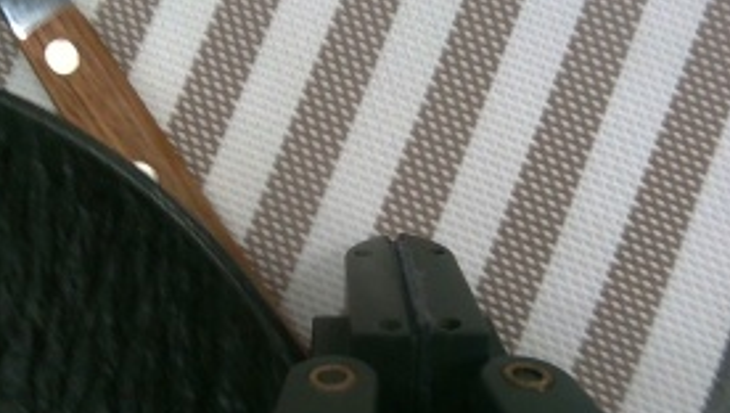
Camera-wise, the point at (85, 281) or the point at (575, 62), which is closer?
the point at (85, 281)
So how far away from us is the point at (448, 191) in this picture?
roughly 11.4 cm
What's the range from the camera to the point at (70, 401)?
roughly 9.5 cm
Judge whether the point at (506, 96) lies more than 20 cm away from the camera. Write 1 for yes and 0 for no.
0
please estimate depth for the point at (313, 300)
roughly 11.1 cm
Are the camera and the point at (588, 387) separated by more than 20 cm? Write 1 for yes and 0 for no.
0
